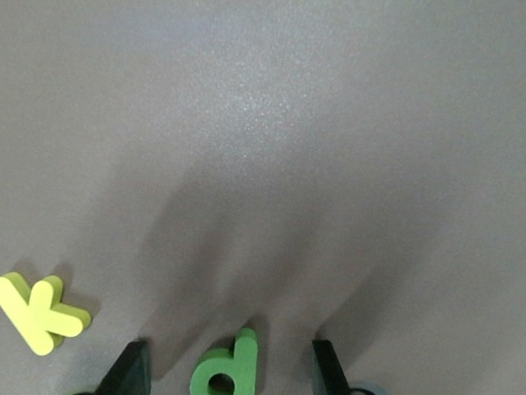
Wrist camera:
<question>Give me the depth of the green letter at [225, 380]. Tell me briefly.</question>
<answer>The camera is 0.154 metres from the green letter at [225, 380].</answer>
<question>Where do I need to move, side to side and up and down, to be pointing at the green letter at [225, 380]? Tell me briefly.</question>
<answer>That's 0.001 metres left and 0.005 metres down.</answer>
